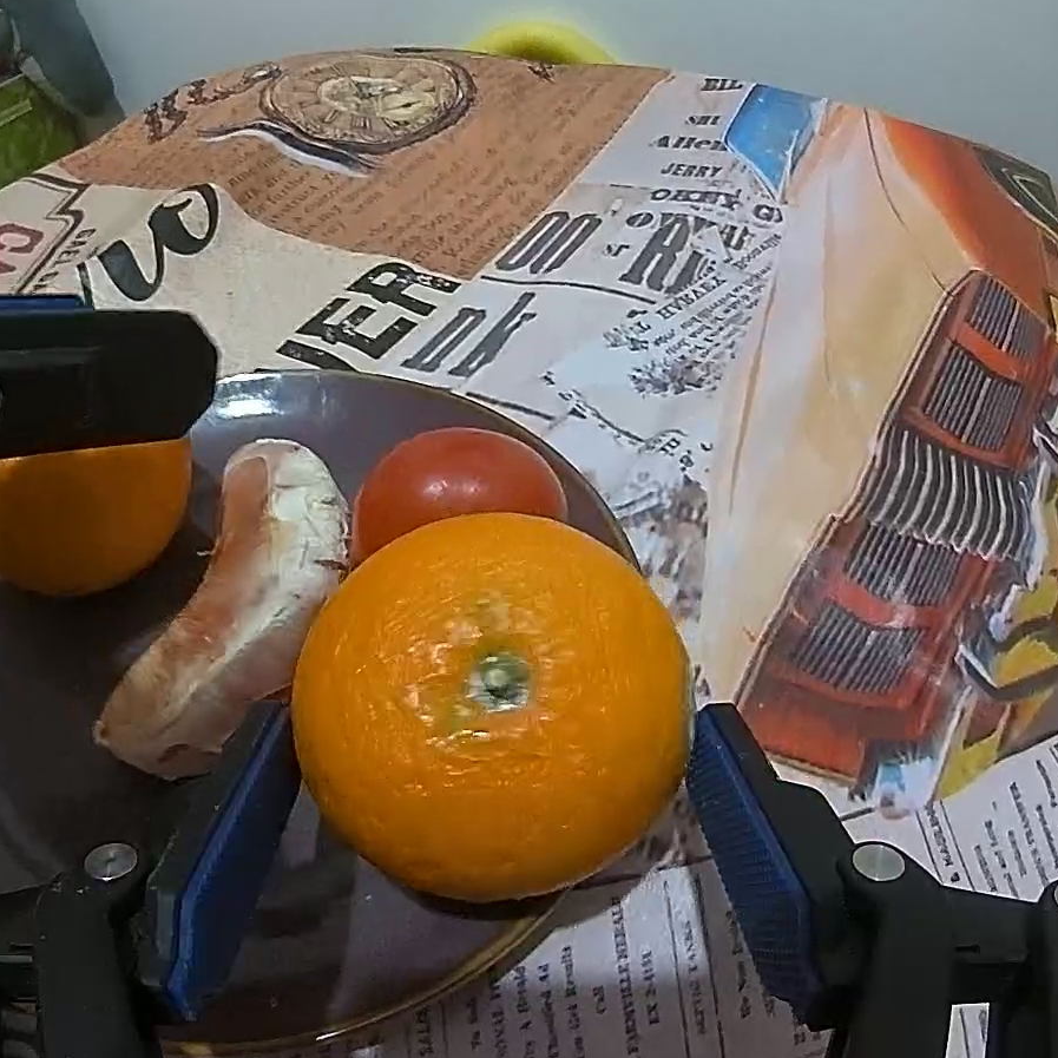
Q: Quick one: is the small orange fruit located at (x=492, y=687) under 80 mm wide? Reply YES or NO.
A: YES
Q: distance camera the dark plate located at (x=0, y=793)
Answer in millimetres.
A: 135 mm
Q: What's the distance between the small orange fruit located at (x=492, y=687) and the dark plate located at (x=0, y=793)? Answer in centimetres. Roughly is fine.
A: 13 cm
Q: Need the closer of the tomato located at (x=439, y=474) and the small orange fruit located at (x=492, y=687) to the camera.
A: the small orange fruit
